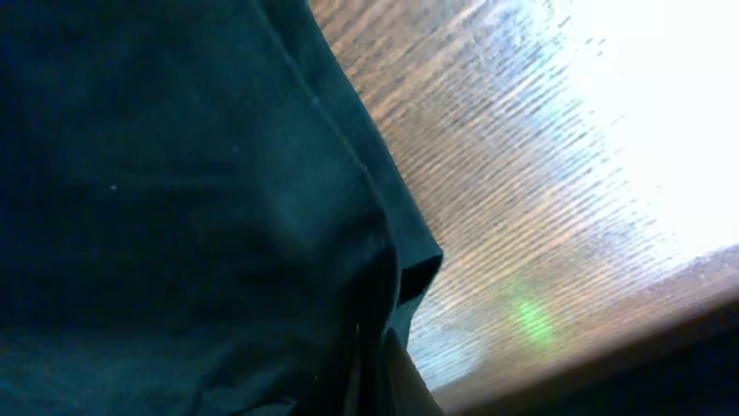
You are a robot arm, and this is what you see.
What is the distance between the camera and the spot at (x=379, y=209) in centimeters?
9.0
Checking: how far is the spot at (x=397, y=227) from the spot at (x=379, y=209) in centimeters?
0.7
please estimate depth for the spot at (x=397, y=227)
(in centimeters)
9.4
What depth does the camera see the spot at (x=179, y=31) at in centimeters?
6.6
